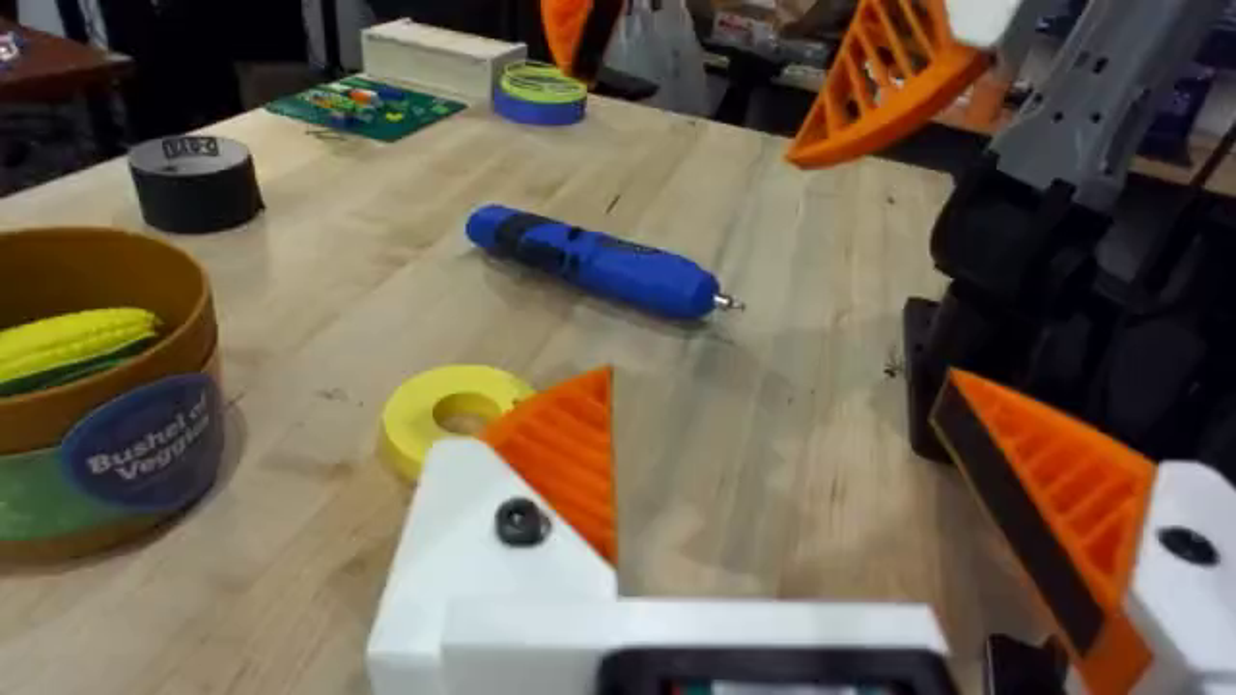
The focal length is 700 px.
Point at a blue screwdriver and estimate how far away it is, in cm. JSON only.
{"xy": [601, 261], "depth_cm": 51.7}
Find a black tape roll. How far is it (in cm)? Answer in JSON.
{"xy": [194, 178], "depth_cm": 52.4}
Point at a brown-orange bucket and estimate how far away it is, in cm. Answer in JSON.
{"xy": [116, 417], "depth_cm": 27.1}
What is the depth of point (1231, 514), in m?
0.14
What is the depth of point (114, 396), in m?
0.27
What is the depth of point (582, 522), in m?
0.14
